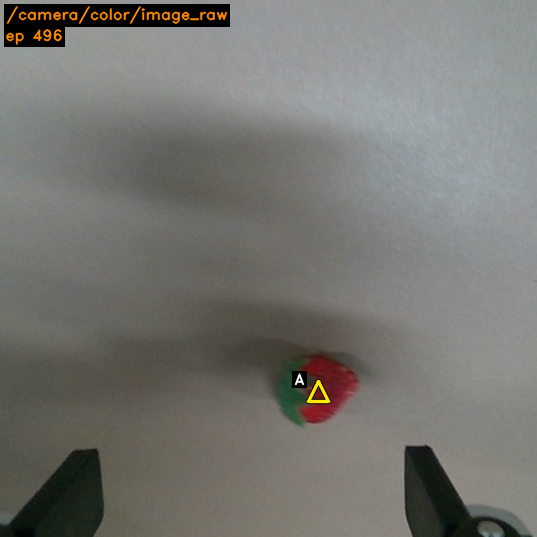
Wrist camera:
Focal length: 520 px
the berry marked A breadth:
3.3 centimeters
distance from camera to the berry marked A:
21.9 centimeters
